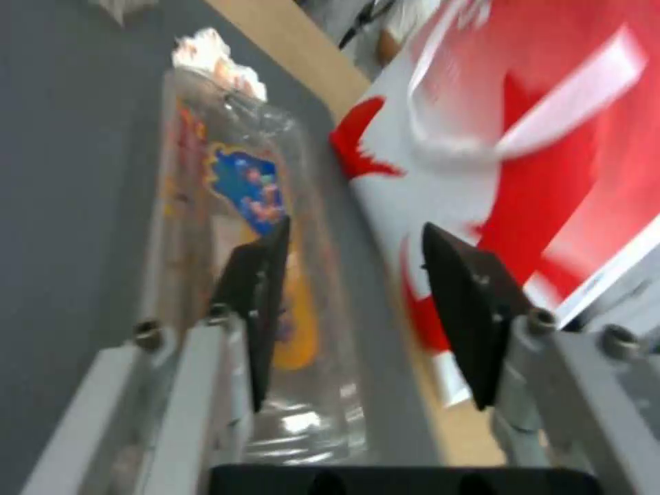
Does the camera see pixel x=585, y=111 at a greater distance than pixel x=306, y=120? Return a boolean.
false
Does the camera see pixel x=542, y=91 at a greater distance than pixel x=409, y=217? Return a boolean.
false
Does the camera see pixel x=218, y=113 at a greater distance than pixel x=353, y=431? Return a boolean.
true
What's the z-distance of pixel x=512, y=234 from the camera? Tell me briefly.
Around 10.9 inches.
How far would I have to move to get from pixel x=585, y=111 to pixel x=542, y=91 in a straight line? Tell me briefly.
About 1.2 inches, straight-line.
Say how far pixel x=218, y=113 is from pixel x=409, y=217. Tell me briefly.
Close to 7.8 inches.
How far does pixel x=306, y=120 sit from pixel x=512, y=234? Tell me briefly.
Just about 10.7 inches.
